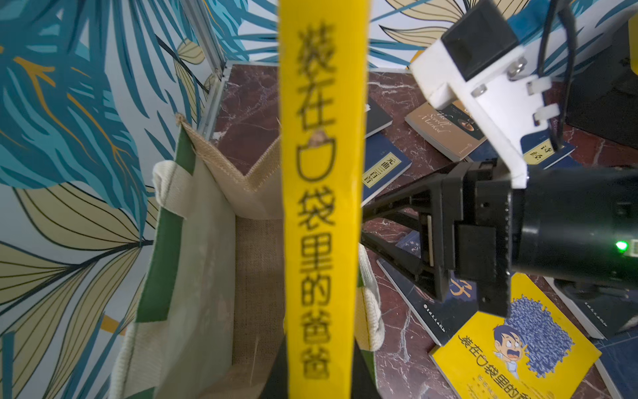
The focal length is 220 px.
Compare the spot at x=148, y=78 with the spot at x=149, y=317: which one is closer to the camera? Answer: The spot at x=149, y=317 is in front.
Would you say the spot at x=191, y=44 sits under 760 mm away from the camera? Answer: Yes.
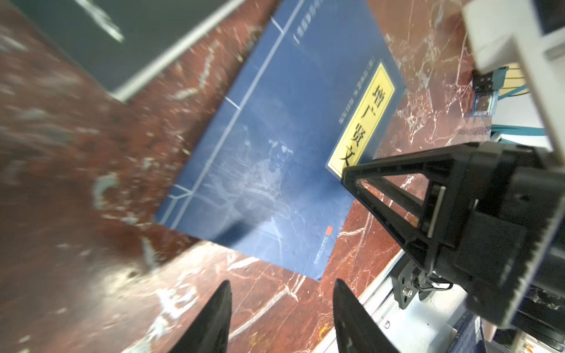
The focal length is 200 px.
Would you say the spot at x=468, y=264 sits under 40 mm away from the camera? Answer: No.
